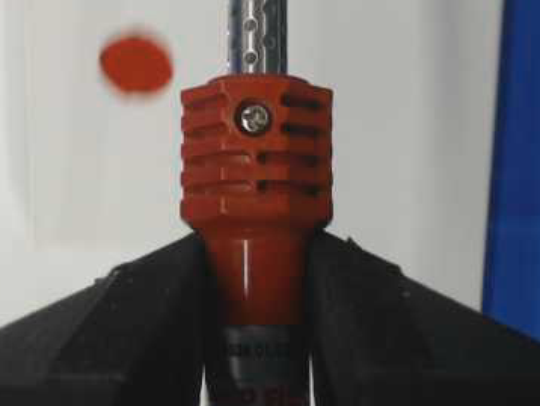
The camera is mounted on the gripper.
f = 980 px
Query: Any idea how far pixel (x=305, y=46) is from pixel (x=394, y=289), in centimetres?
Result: 18.0
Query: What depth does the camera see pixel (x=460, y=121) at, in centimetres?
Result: 30.5
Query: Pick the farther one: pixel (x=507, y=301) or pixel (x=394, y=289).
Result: pixel (x=507, y=301)
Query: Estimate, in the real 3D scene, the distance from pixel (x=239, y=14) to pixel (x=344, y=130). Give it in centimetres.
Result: 14.4
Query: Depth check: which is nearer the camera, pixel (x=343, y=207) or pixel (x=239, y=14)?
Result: pixel (x=239, y=14)
